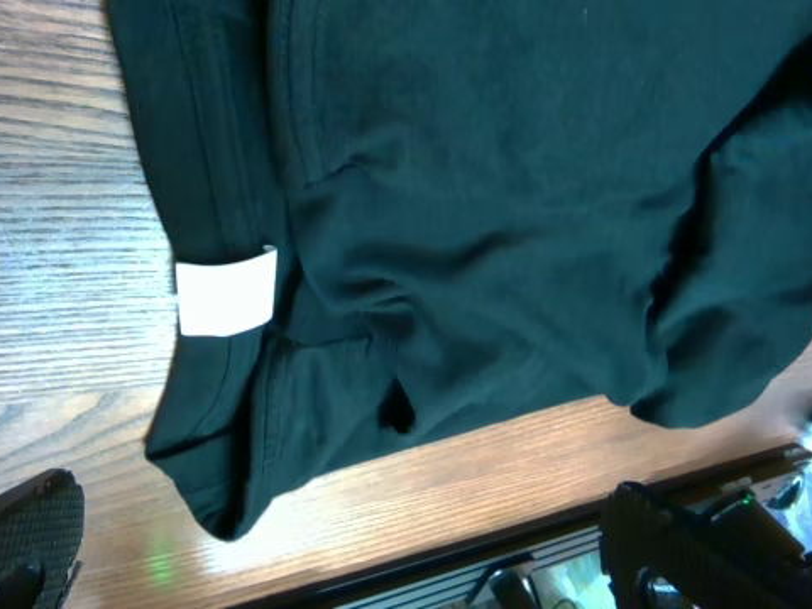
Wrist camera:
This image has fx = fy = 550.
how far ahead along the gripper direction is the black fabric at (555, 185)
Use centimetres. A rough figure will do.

Ignoring sideways offset, the black fabric at (555, 185) is ahead of the fingertips along the tool axis by 12 centimetres.

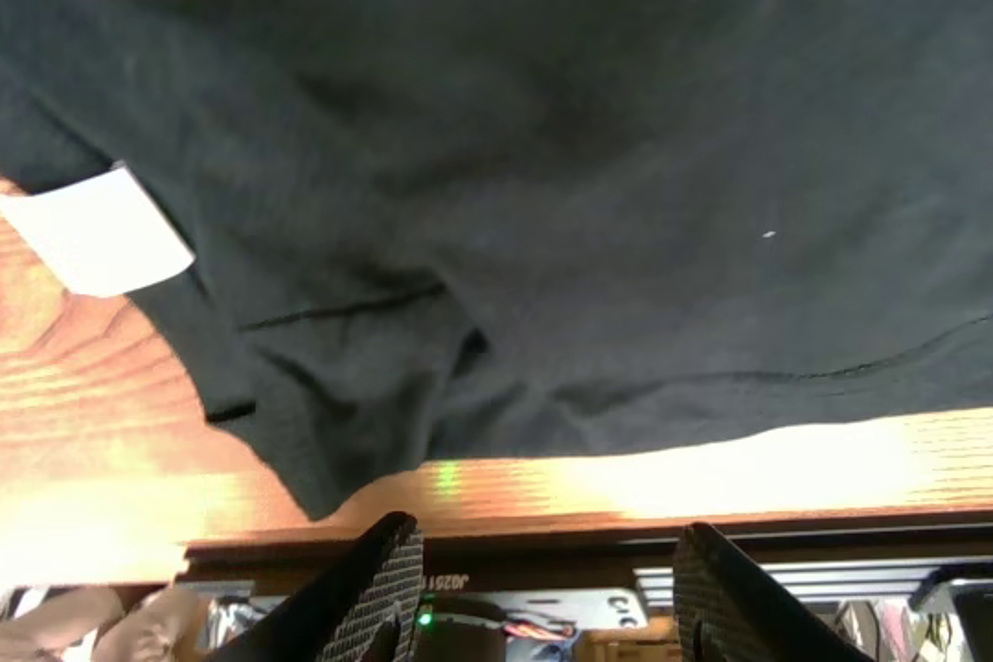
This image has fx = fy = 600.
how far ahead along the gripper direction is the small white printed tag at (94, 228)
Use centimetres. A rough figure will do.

Ignoring sideways offset, the small white printed tag at (94, 228) is ahead of the fingertips along the tool axis by 7 centimetres.

